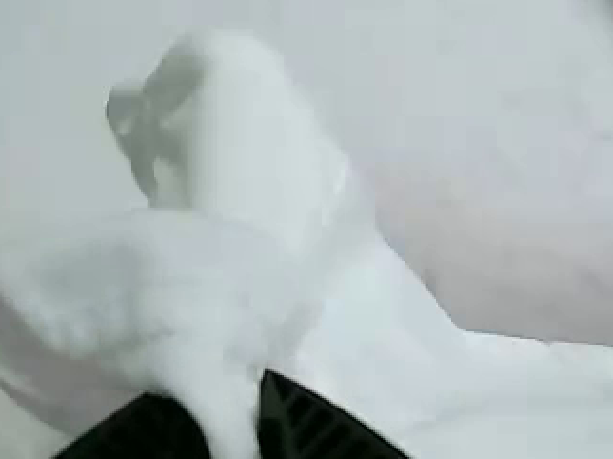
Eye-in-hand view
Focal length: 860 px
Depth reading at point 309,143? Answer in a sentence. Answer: Along the camera's viewing axis, point 309,143 is 0.188 m out.
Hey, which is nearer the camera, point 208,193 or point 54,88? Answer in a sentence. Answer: Of the two, point 208,193 and point 54,88, the one nearest the camera is point 208,193.
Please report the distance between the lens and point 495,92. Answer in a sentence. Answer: As far as I can tell, point 495,92 is 0.348 m from the camera.
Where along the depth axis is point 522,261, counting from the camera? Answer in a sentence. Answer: In camera coordinates, point 522,261 has a depth of 0.332 m.
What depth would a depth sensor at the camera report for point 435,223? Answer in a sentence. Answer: Looking through the camera, point 435,223 is about 0.337 m away.
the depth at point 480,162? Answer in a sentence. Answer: In camera coordinates, point 480,162 has a depth of 0.342 m.
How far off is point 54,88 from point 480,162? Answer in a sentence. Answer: Taking depth into account, point 480,162 and point 54,88 are 0.176 m apart.
